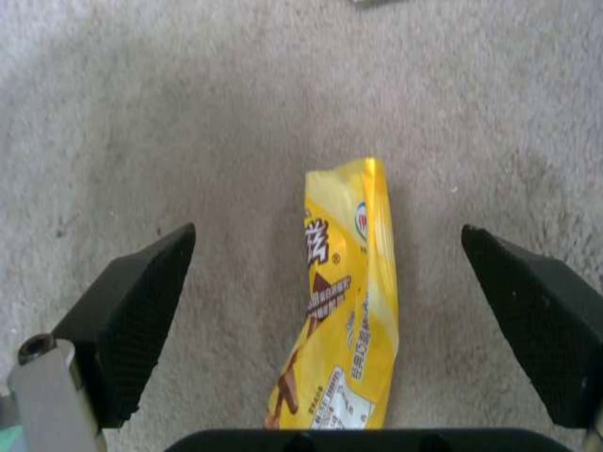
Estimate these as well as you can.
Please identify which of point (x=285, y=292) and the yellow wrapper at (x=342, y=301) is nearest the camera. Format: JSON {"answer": "yellow wrapper at (x=342, y=301)"}
